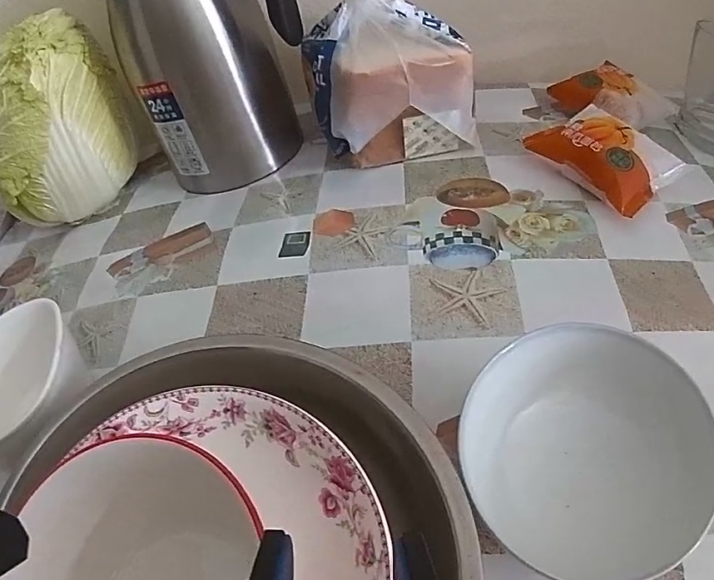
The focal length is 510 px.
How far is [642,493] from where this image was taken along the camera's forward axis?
7.41 inches

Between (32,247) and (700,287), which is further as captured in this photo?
(32,247)

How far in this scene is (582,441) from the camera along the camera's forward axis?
8.35 inches

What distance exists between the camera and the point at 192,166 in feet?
1.398

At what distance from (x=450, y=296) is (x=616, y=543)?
174 millimetres

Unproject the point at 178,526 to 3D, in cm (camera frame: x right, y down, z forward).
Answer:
(-7.9, 10.0, 19.6)

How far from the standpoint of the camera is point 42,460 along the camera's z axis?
0.695 feet

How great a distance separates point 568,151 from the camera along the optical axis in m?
0.351

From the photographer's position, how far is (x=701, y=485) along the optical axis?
16.2 cm

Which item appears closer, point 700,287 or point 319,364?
point 319,364

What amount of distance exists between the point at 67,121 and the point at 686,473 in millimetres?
491

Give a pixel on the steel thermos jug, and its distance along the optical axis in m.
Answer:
(195, 66), 0.362 m

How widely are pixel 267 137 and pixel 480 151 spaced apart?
0.179 metres

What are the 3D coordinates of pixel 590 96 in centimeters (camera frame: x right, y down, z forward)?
(20.5, -18.5, 40.4)

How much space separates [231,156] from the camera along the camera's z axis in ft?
1.384

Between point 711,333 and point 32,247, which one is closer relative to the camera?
point 711,333

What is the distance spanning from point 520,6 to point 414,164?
22.1 centimetres

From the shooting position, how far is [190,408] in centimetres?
22.5
